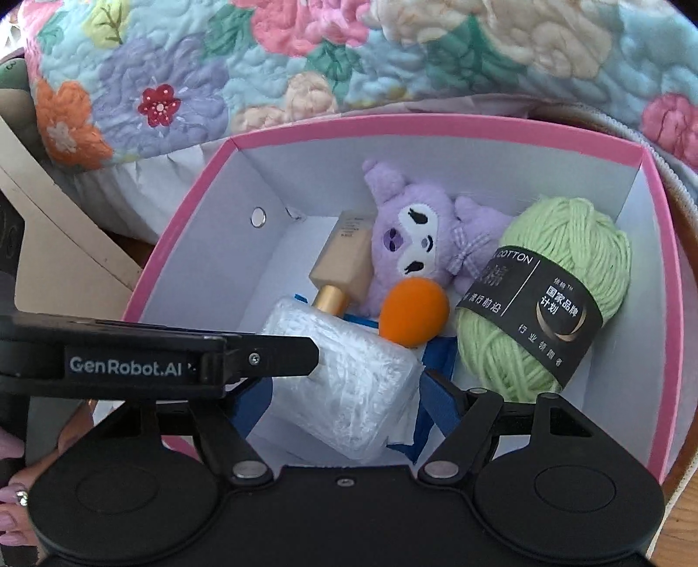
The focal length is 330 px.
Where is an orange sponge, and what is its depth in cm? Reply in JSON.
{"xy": [415, 308], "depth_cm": 18.5}
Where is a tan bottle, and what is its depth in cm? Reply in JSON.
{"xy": [343, 270], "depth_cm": 21.7}
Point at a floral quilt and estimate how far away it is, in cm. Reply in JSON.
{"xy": [129, 79], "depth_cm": 19.7}
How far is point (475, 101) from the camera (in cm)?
15.7
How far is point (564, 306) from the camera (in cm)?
12.0
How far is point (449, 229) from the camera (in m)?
0.19
